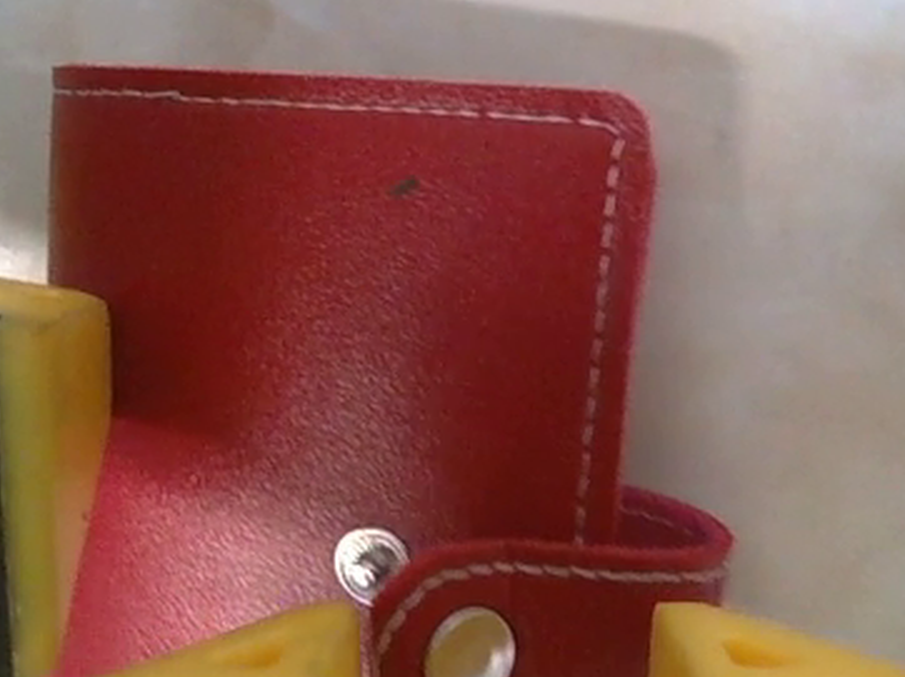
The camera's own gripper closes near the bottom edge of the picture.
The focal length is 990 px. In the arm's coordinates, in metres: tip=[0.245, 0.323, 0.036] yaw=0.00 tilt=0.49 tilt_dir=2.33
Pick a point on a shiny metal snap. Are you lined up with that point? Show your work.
Shiny metal snap: pixel (468, 663)
Where the gripper would land: (511, 646)
Gap right in the picture ≈ -0.004 m
Gap up in the picture ≈ -0.002 m
Picture right, in the arm's axes = (cos(yaw), sin(yaw)) = (cos(0.00), sin(0.00)) = (1.000, 0.000)
Picture up, in the arm's axes = (-sin(yaw), cos(yaw)) = (0.000, 1.000)
Move = gap right · picture right + gap up · picture up = -0.004 · (1.000, 0.000) + (-0.002) · (0.000, 1.000) = (-0.004, -0.002) m
New position = tip + move = (0.245, 0.323) + (-0.004, -0.002) = (0.241, 0.321) m
Distance to move = √((-0.004)² + (-0.002)²) = 0.004 m
Lined up (within 0.02 m)? 0.004 < 0.02, so yes
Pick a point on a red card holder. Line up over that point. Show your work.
Red card holder: pixel (368, 281)
Where the gripper would land: (511, 646)
Gap right in the picture ≈ -0.017 m
Gap up in the picture ≈ 0.034 m
Picture right, in the arm's axes = (cos(yaw), sin(yaw)) = (cos(0.00), sin(0.00)) = (1.000, 0.000)
Picture up, in the arm's axes = (-sin(yaw), cos(yaw)) = (0.000, 1.000)
Move = gap right · picture right + gap up · picture up = -0.017 · (1.000, 0.000) + 0.034 · (0.000, 1.000) = (-0.017, 0.034) m
New position = tip + move = (0.245, 0.323) + (-0.017, 0.034) = (0.228, 0.357) m
Distance to move = √((-0.017)² + 0.034²) = 0.038 m
Lined up already (within 0.02 m)? 0.038 ≥ 0.02, so no
